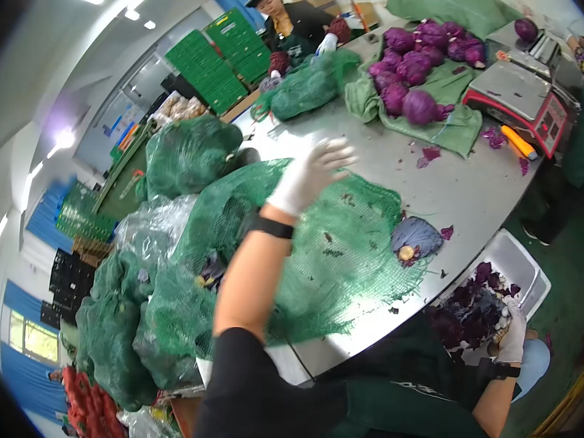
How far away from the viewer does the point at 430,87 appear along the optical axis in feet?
1.86

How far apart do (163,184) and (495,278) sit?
5.532ft

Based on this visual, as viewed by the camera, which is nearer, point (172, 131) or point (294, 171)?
point (294, 171)

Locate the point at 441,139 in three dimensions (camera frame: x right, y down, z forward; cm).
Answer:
(40.5, -21.5, 48.3)

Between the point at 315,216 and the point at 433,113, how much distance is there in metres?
0.45

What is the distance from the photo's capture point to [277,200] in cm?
33.7

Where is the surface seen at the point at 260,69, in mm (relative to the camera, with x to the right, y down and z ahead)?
(-365, -1614, 2018)

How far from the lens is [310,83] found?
77.8 cm

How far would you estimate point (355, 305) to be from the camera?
16.68 inches

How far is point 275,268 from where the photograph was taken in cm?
33.4

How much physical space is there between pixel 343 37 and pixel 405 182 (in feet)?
3.35

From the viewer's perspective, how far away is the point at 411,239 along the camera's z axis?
420mm

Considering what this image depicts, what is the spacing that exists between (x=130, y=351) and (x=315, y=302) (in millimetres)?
898

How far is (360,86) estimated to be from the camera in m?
0.63

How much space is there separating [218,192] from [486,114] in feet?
2.87

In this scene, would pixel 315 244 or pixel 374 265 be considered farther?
pixel 315 244

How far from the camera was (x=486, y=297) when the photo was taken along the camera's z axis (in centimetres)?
76.4

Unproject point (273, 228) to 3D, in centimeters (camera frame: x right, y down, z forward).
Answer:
(-2.7, 1.5, 33.1)

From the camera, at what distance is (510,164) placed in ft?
1.15

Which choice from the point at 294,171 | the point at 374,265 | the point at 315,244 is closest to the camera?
the point at 294,171

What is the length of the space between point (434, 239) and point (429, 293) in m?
0.11

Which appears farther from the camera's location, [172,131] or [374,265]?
[172,131]

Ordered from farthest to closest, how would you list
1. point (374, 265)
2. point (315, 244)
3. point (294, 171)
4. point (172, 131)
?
point (172, 131) > point (315, 244) > point (374, 265) > point (294, 171)
